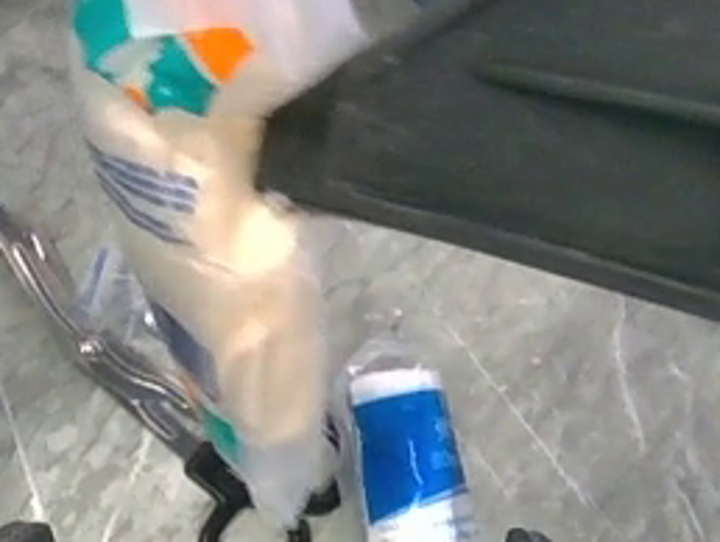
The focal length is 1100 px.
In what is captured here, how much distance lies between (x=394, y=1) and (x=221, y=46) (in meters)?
0.267

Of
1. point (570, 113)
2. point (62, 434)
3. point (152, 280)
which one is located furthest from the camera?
point (62, 434)

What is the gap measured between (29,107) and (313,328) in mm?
191

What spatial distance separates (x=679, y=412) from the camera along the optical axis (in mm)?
414

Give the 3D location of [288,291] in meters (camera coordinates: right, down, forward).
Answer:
(-0.011, 0.004, 0.173)

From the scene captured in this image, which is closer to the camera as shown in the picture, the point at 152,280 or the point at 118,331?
the point at 152,280

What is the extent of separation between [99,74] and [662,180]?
0.256ft

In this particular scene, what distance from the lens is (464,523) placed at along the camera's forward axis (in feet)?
1.086

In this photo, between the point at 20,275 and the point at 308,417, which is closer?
the point at 308,417

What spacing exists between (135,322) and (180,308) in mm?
158

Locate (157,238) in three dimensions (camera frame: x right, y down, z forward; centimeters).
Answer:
(-3.1, -0.5, 16.8)

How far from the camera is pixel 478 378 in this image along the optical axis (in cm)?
37.9

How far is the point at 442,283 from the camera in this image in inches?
15.09

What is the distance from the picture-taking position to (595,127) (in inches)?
5.70

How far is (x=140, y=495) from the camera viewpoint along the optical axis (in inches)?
12.51

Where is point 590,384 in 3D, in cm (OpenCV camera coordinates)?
(8.4, 4.2, 40.0)

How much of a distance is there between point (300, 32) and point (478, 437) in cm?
24.0

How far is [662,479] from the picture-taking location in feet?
1.319

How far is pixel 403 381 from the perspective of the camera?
0.334m

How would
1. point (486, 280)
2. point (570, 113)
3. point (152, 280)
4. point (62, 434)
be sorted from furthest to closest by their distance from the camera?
point (486, 280), point (62, 434), point (152, 280), point (570, 113)

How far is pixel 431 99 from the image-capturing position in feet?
0.500

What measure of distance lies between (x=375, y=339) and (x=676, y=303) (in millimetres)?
230

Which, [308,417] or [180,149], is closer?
[180,149]
